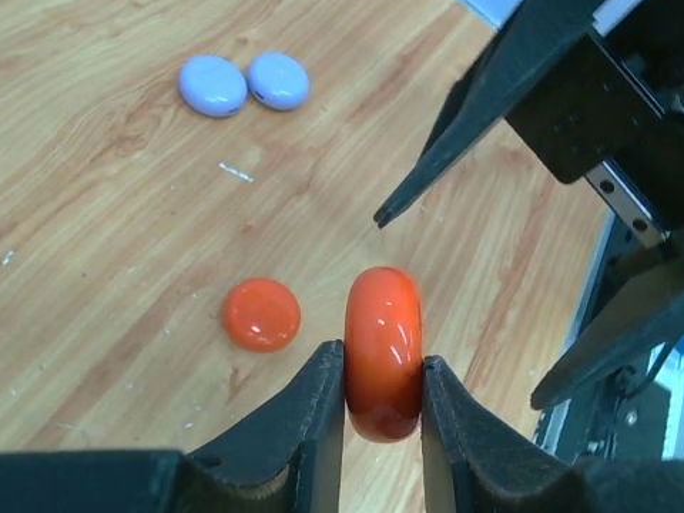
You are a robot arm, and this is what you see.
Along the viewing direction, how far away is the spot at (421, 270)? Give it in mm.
It's about 439 millimeters away.
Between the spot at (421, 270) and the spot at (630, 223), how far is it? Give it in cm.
Roughly 23.6 centimeters.
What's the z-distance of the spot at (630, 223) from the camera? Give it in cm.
The depth is 20.9 centimeters.
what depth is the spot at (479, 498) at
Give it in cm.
It's 5.5 centimeters away.
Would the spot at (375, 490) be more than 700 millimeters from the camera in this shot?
nope
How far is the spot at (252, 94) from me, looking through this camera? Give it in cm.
The spot at (252, 94) sits about 45.6 centimeters away.
